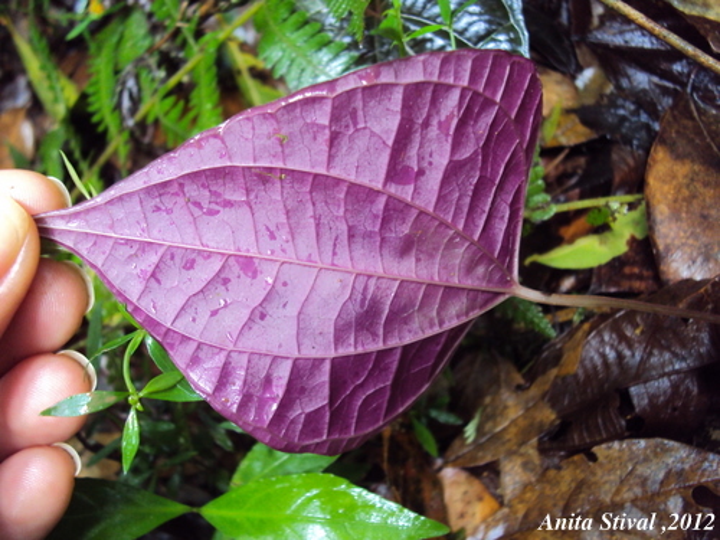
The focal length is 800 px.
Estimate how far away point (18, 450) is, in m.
0.174
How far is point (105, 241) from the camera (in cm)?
14.0
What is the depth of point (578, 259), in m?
0.190
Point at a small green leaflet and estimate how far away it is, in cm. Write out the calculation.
Pixel: (598, 244)
Edge pixels: (526, 264), (647, 222)
Apparent size = √((647 − 526)² + (264 − 222)²) = 128 px
Real size ≈ 3.0 cm
Distance = focal length × real size ÷ apparent size = 800 × 3.0 ÷ 128 = 18.8 cm
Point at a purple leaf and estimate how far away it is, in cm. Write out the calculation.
Pixel: (327, 244)
Edge pixels: (154, 334), (539, 114)
Apparent size = √((539 − 154)² + (334 − 114)²) = 443 px
Real size ≈ 7.9 cm
Distance = focal length × real size ÷ apparent size = 800 × 7.9 ÷ 443 = 14.3 cm
